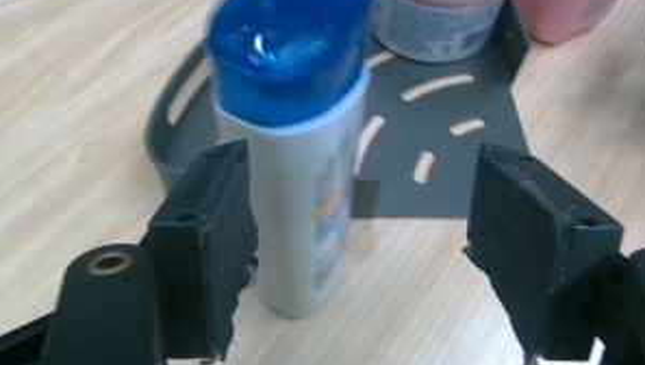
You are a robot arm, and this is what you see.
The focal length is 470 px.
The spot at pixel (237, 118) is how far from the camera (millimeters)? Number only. 114
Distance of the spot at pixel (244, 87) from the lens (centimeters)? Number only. 10.6
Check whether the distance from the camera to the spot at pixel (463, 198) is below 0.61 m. Yes.
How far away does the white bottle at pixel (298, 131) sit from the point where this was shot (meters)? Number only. 0.118
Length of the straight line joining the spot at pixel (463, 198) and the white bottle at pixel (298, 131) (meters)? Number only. 0.180
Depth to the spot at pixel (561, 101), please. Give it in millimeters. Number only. 319
